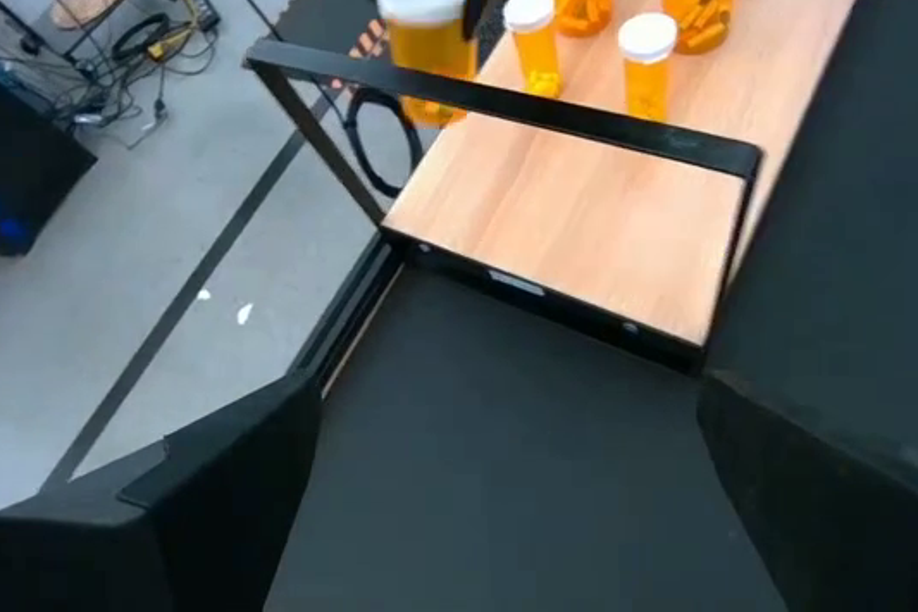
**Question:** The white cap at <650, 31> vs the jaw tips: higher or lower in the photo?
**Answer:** Higher

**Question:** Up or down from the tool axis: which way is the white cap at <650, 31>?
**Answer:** Up

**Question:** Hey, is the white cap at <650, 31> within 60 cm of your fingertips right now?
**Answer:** Yes

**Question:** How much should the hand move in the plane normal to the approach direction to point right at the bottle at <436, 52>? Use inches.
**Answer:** Left by 0.8 in, up by 3.0 in

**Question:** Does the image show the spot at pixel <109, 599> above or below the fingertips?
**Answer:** Below

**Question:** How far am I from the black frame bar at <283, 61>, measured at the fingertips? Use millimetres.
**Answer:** Around 177 mm

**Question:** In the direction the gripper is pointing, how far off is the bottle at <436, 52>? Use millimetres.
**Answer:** Around 175 mm

